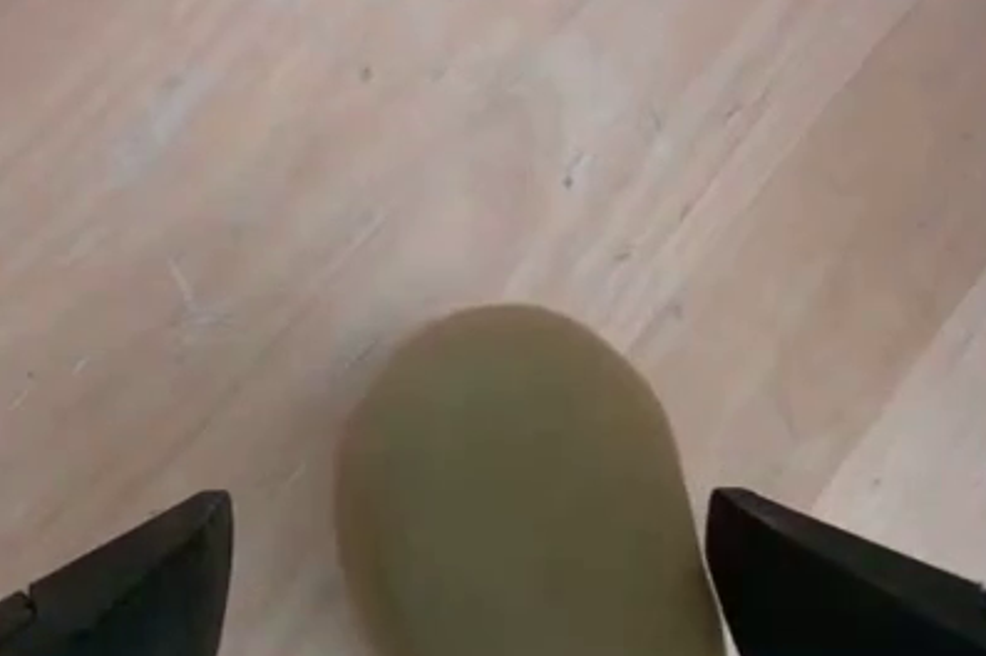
Input: In the camera on the hand, the brownish-green oval fruit is how much up or down from the gripper center line (cm)?
Output: up by 0.4 cm
Input: From the jaws, how far left or right is the brownish-green oval fruit (cm)?
Output: right by 0.5 cm
